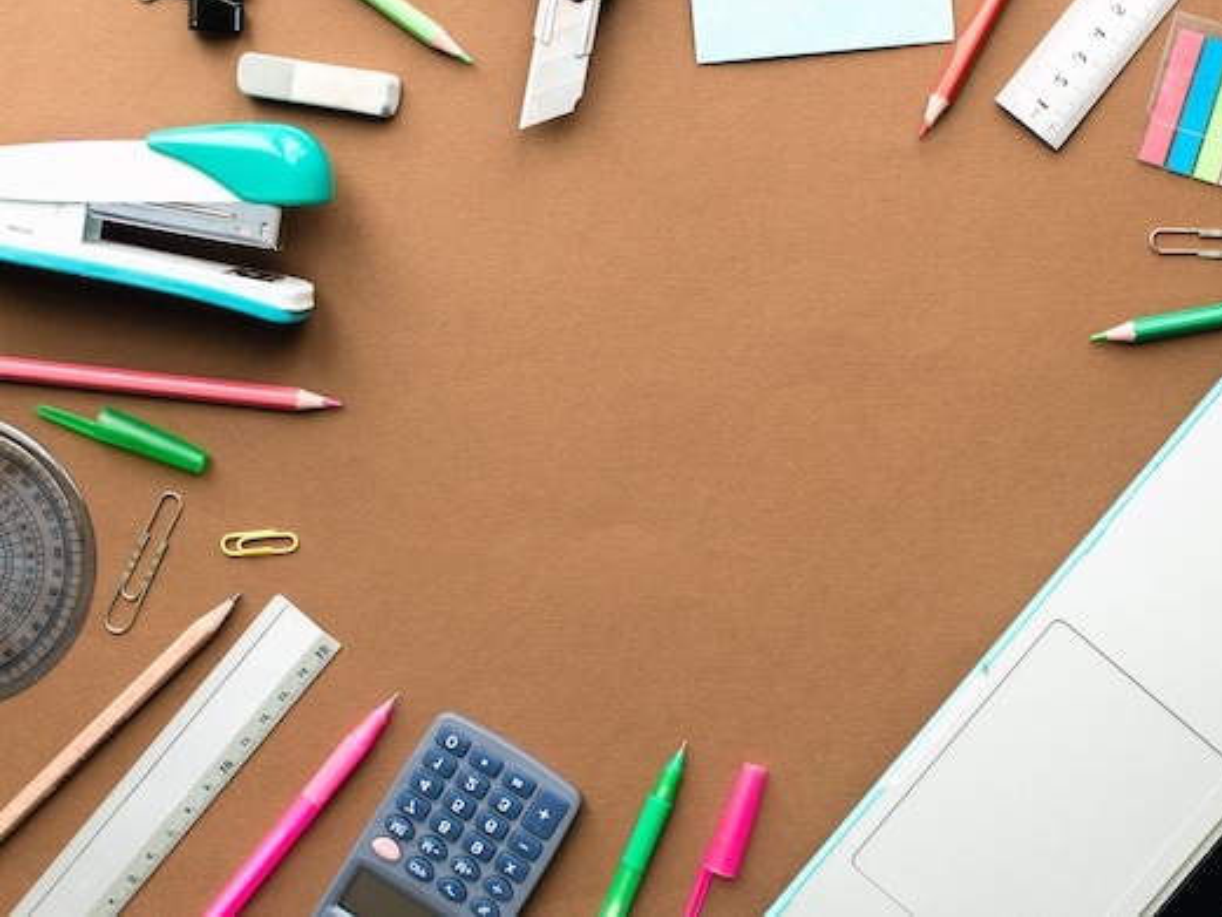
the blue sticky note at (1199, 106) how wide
I'd estimate 0.9cm.

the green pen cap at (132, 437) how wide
I'd estimate 1.0cm.

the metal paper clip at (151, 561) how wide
I'd estimate 1.0cm.

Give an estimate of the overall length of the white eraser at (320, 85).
It's about 5.3cm long.

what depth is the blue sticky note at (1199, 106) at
About 67.8cm from the camera.

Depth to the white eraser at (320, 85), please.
Close to 67.1cm.

